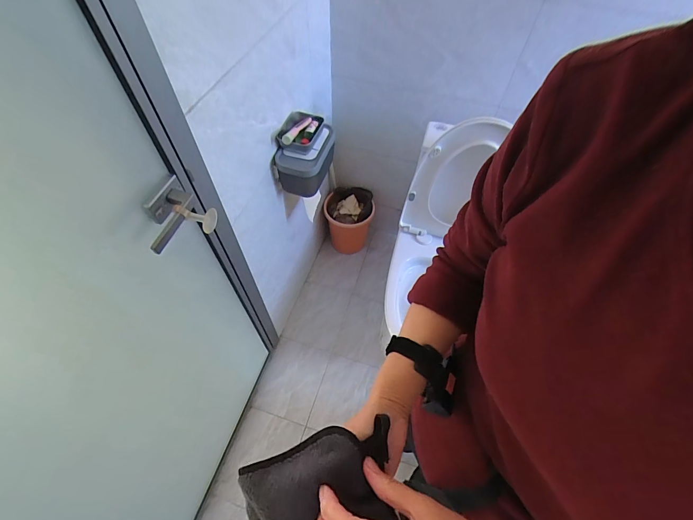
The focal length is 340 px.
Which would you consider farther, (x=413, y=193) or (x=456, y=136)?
(x=413, y=193)

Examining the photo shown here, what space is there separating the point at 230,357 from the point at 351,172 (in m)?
0.928

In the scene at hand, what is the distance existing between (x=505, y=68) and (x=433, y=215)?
0.485 metres

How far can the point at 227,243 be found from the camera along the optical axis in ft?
2.630

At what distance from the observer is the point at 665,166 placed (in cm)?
16.7

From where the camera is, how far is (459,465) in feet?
1.227

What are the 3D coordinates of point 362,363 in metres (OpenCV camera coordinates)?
(0.064, 0.420, 1.360)

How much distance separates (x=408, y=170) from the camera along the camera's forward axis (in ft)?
4.904

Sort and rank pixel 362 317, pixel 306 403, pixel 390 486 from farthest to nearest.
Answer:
pixel 362 317 → pixel 306 403 → pixel 390 486

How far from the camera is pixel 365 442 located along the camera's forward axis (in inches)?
12.46

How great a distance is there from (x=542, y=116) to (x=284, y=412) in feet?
4.232

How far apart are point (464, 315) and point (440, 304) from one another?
3.4 centimetres

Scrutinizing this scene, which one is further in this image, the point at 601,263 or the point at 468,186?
the point at 468,186

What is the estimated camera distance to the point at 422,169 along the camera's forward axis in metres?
1.015

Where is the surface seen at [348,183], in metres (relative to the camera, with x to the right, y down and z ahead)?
(0.006, -0.346, 1.514)

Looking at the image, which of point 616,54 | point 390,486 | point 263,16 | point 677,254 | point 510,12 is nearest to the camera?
point 677,254

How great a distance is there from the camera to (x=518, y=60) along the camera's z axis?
3.251ft

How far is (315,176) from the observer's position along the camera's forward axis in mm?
940

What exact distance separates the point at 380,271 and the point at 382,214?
0.878 feet

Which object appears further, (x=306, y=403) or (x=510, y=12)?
(x=306, y=403)

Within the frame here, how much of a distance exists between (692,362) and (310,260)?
1339 mm

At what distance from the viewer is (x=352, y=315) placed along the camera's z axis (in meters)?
1.469

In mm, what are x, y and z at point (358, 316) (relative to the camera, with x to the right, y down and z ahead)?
(50, 248, 1474)
